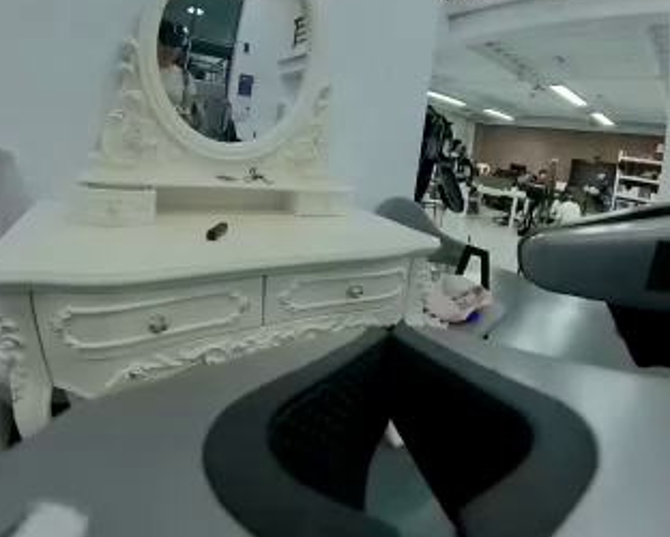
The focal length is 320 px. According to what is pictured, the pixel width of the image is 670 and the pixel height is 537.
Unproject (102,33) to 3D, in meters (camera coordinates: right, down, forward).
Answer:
(-0.609, -0.520, 0.592)

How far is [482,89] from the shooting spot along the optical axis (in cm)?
373.8

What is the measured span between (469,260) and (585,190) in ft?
15.430

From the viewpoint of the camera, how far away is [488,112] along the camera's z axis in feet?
12.907

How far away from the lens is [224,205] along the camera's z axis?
90.6 centimetres

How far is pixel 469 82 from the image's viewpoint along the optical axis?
3730mm

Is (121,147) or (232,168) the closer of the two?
(121,147)

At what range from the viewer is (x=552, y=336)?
1078 millimetres

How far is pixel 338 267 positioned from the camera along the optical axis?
726 mm

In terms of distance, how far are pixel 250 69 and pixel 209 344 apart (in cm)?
74.3

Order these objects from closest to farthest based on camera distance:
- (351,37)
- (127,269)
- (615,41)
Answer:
1. (127,269)
2. (351,37)
3. (615,41)

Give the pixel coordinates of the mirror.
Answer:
[226,46]

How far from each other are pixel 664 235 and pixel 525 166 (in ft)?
17.623

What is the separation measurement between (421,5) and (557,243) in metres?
1.412

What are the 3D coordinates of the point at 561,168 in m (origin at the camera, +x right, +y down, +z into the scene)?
(3.742, -1.483, 4.379)

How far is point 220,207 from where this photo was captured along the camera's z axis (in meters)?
0.906

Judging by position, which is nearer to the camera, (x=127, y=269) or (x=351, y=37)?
(x=127, y=269)

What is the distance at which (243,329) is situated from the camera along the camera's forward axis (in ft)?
2.225
